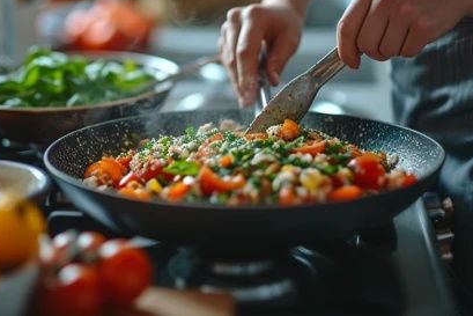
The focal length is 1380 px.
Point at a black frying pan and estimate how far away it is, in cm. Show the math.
Pixel: (239, 218)
Opposite edges: (59, 183), (434, 179)
Apparent size = √((434 - 59)² + (183 - 179)²) = 375 px
Actual size ≈ 31.3 cm
Distance = focal length × actual size / apparent size = 1380 × 31.3 / 375 = 115.2 cm
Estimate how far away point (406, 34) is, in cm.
129.8
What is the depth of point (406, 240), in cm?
124.4
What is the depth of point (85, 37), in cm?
237.0
